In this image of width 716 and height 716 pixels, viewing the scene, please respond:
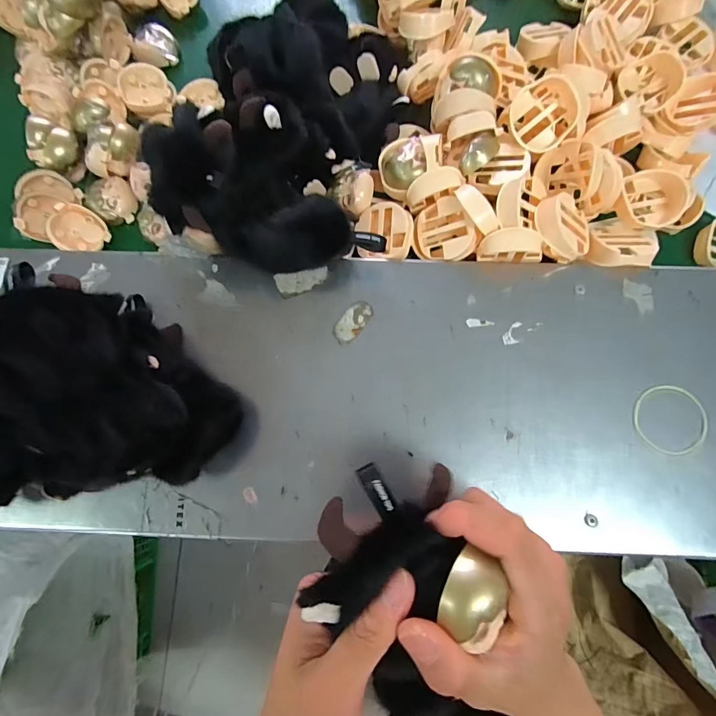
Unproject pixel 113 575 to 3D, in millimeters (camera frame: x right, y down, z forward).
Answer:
(-378, 335, 603)

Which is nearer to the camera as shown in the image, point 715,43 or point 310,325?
point 310,325

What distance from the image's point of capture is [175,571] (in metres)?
0.919

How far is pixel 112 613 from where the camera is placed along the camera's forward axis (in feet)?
1.870

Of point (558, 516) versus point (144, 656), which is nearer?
point (558, 516)

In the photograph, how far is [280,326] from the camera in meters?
0.341

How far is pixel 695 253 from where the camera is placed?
37.5cm

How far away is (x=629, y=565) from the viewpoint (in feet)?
1.895

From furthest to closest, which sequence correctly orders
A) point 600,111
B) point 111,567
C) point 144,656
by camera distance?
point 144,656, point 111,567, point 600,111

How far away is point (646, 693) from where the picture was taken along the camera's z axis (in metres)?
0.498

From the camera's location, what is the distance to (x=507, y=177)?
0.342 metres

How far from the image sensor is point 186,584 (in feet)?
3.000

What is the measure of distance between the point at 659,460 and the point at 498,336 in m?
0.155

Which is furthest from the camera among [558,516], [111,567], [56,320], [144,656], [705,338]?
[144,656]

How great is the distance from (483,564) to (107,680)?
2.008ft

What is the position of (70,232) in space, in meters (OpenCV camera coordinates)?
(-0.278, -0.121, 0.377)

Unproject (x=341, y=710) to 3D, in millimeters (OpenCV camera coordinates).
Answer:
(-7, 152, 168)

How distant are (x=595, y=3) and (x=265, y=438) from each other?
570mm

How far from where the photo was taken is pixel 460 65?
344mm

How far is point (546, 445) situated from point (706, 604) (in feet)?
1.627

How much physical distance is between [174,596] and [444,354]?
93.8 cm

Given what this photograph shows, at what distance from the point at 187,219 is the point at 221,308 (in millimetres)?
77
